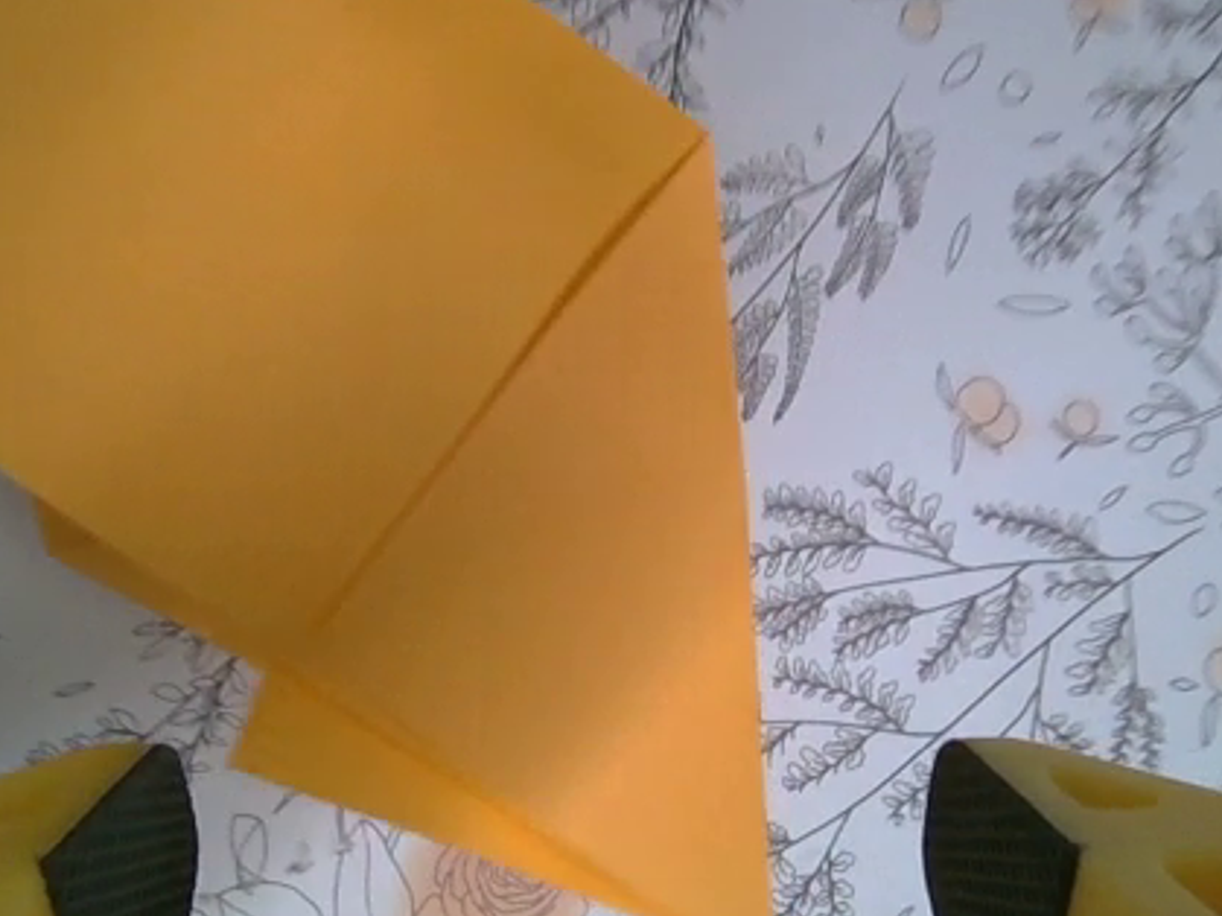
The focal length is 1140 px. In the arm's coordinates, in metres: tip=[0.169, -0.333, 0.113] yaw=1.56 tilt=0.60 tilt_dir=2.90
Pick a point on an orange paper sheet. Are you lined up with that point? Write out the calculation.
Orange paper sheet: at (389, 412)
Spot straight below the gripper: (485, 686)
Error right in the picture: about -0.012 m
Error up in the picture: about 0.038 m
Picture right, in the arm's axes = (cos(yaw), sin(yaw)) = (cos(1.56), sin(1.56)) = (0.011, 1.000)
Picture up, in the arm's axes = (-sin(yaw), cos(yaw)) = (-1.000, 0.011)
Move = error right * picture right + error up * picture up = -0.012 * (0.011, 1.000) + 0.038 * (-1.000, 0.011) = (-0.038, -0.012) m
Goal = tip + move = (0.169, -0.333) + (-0.038, -0.012) = (0.131, -0.345) m
Distance to move = sqrt((-0.038)^2 + (-0.012)^2) = 0.040 m
Lined up (within 0.02 m)? 0.040 >= 0.02, so no
